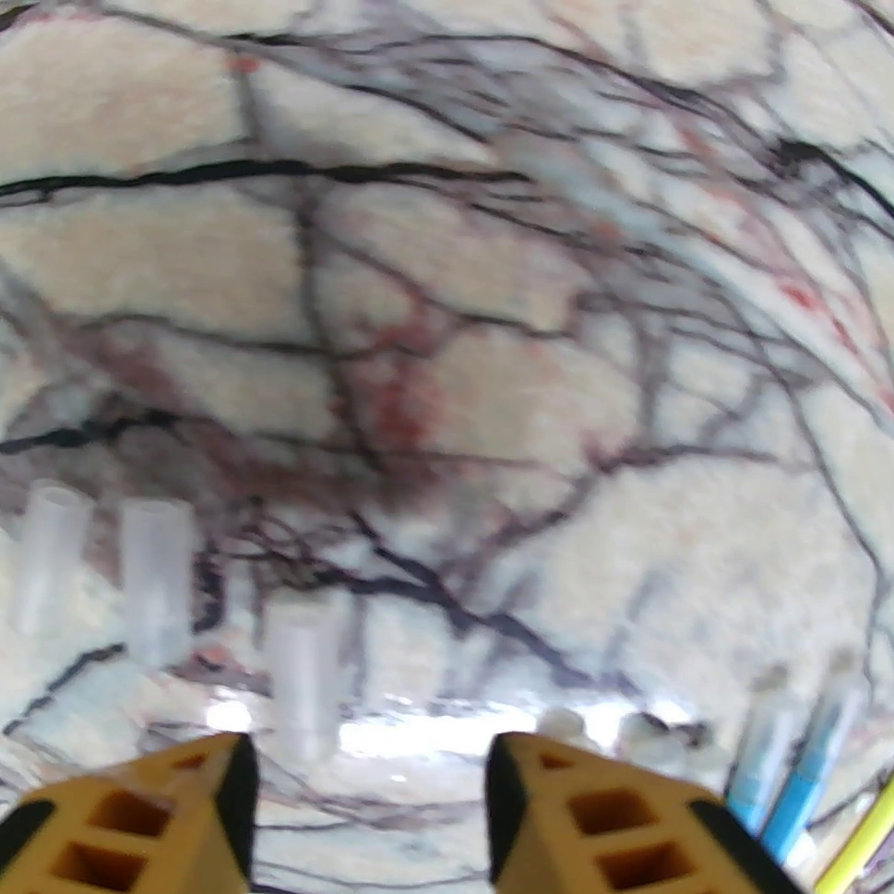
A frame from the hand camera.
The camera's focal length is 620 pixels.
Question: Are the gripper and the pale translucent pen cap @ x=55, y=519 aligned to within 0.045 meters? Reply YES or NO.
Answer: NO

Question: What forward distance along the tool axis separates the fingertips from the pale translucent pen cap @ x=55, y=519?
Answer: About 43 millimeters.

